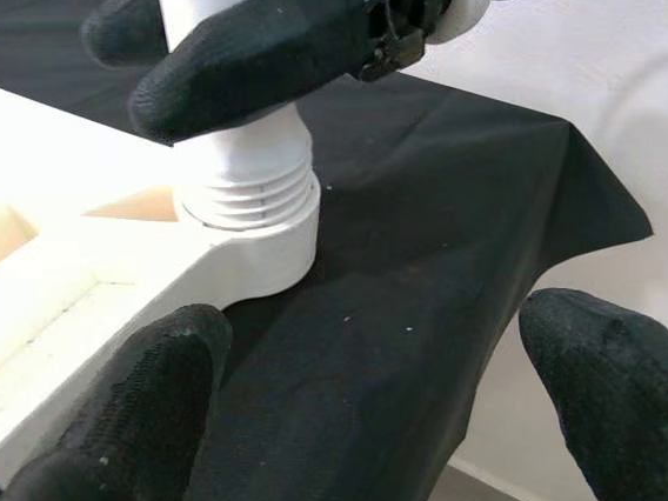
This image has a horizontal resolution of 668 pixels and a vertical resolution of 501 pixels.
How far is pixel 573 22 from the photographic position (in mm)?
381

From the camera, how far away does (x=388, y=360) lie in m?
0.211

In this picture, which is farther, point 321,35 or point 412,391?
point 412,391

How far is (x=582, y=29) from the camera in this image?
380mm

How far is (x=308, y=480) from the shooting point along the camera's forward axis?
172 millimetres

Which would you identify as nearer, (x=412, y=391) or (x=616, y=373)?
(x=616, y=373)

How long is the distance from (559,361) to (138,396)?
7.1cm

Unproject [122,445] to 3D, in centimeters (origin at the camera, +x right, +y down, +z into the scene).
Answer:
(-2.8, 2.6, 6.3)

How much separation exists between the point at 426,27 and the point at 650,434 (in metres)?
0.120

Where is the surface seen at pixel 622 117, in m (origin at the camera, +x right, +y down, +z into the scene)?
(0.243, -0.112, 0.395)

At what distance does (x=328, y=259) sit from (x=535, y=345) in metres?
0.162

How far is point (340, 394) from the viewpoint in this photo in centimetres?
19.8

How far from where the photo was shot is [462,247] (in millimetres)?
264

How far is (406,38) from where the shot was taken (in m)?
0.137

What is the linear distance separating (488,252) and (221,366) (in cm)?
20.1

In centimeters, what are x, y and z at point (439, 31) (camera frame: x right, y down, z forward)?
(3.3, -6.9, 15.1)

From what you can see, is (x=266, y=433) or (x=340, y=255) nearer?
(x=266, y=433)

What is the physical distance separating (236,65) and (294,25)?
17 millimetres

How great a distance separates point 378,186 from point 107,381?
0.794 ft

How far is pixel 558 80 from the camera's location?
0.408 meters

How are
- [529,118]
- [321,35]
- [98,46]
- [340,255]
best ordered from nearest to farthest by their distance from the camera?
1. [321,35]
2. [98,46]
3. [340,255]
4. [529,118]

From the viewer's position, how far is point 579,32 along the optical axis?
38.2 centimetres

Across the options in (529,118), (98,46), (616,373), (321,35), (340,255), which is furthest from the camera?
(529,118)
